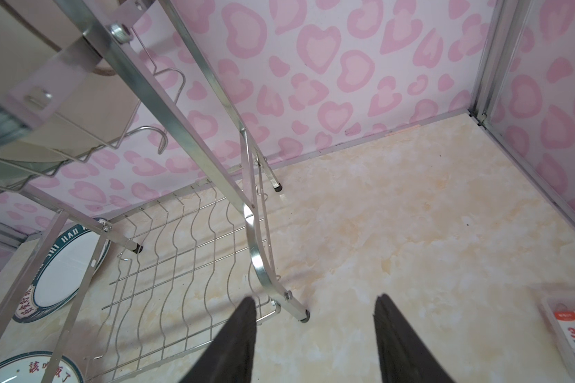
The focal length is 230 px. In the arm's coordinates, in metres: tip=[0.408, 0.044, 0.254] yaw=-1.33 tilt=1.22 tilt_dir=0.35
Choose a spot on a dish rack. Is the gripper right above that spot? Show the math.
Dish rack: pixel (168, 266)
Spot straight below the gripper: (368, 367)
Gap right in the image ≈ -0.343 m
Gap up in the image ≈ 0.150 m
Image right, in the arm's axes = (cos(yaw), sin(yaw)) = (cos(-1.33), sin(-1.33)) = (0.238, -0.971)
Image up, in the arm's axes = (-sin(yaw), cos(yaw)) = (0.971, 0.238)
Move = gap right × image right + gap up × image up = -0.343 × (0.238, -0.971) + 0.150 × (0.971, 0.238) = (0.064, 0.369) m
Target = tip + move = (0.408, 0.044) + (0.064, 0.369) = (0.472, 0.413) m
Length of the move = √(0.064² + 0.369²) = 0.375 m
Lined up (within 0.02 m)? 0.375 ≥ 0.02, so no
